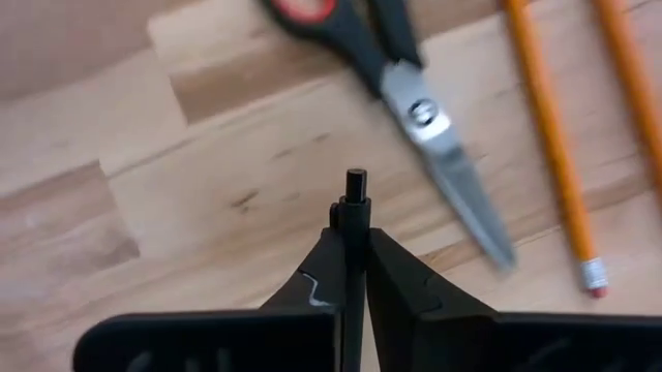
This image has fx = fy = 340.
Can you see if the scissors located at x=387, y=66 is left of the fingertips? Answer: No
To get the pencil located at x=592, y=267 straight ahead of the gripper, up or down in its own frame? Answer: To aim directly at the pencil located at x=592, y=267, the end effector must shift, in its own frame, down.
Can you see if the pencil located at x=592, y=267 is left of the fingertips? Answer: No
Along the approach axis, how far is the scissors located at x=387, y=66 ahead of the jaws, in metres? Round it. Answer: The scissors located at x=387, y=66: 0.04 metres.
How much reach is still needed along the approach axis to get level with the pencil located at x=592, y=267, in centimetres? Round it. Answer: 3 centimetres or so.
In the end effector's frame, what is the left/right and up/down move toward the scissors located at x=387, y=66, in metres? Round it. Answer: Move the gripper 0.01 metres to the right and 0.06 metres up.
